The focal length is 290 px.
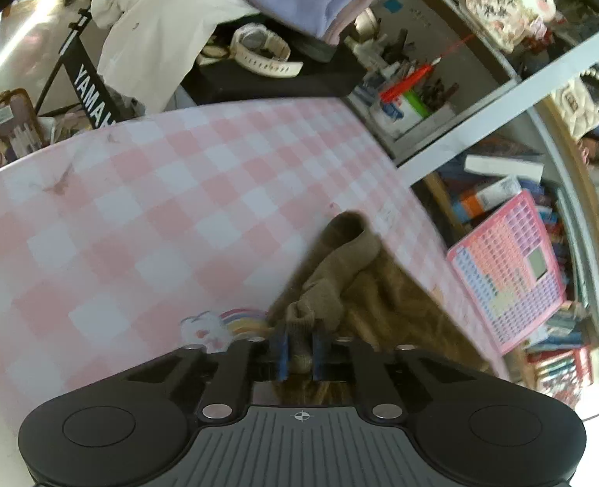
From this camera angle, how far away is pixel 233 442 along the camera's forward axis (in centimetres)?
4.7

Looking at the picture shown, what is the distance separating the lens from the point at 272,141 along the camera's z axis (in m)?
0.294

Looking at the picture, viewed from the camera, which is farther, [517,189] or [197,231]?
[517,189]

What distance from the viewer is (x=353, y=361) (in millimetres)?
83

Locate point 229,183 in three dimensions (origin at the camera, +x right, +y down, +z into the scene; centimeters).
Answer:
(-5.8, -5.0, 23.1)

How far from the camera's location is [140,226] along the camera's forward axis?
0.166 meters

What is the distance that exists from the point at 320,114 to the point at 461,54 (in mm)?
507

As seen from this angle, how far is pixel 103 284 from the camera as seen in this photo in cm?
13.6

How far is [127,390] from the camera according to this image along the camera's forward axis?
0.196 ft

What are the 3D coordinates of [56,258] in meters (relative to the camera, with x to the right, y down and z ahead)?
(-0.137, 0.007, 0.121)

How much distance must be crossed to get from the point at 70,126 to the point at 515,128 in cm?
150.2

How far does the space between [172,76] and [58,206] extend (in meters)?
0.201

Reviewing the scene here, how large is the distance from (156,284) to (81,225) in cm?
6.2

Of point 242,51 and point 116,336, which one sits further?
point 242,51

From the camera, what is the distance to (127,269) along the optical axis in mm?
150

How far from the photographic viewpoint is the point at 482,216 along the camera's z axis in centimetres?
47.6

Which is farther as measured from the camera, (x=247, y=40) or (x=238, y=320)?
(x=247, y=40)

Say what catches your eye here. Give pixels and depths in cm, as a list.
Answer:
- black stand (93,98): 59.6 cm
